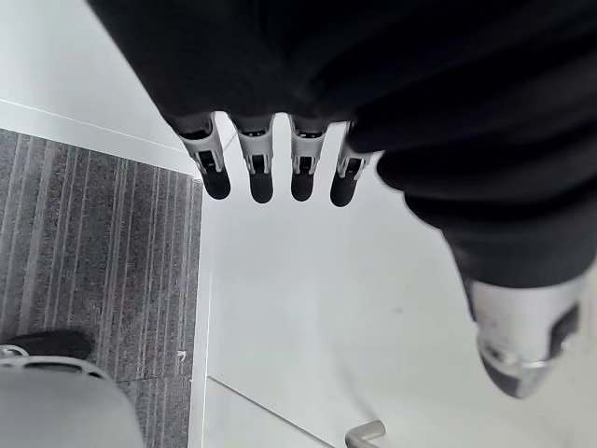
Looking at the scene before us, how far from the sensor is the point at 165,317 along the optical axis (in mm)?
561

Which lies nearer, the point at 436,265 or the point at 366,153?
the point at 366,153

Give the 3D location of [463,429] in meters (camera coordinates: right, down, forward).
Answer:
(0.083, 0.106, 0.148)

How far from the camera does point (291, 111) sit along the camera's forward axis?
68 millimetres

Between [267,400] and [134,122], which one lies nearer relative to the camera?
[267,400]

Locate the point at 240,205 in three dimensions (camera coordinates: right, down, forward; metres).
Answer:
(-0.116, -0.043, 0.491)

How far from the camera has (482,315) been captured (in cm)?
7.5

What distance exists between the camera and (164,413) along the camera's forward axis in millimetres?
533

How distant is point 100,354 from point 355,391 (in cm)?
49.9

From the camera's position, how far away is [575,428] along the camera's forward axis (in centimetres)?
11.1

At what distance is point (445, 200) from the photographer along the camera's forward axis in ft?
0.195

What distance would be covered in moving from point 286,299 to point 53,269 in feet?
1.448

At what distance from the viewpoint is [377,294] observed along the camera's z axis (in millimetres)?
210

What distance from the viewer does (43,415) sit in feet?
0.416

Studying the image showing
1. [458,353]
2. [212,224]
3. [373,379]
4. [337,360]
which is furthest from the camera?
[212,224]

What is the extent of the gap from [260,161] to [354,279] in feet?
0.421

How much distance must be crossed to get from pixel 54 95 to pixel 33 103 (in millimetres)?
58

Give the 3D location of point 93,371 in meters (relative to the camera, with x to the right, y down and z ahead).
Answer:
(-0.130, 0.086, 0.171)

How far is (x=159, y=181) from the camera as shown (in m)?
0.592

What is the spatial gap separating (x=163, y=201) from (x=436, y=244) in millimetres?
569

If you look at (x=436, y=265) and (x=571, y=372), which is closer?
(x=571, y=372)

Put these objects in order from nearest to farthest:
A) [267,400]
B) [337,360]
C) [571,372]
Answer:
[571,372] → [337,360] → [267,400]

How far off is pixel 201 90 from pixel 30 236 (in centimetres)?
60.5
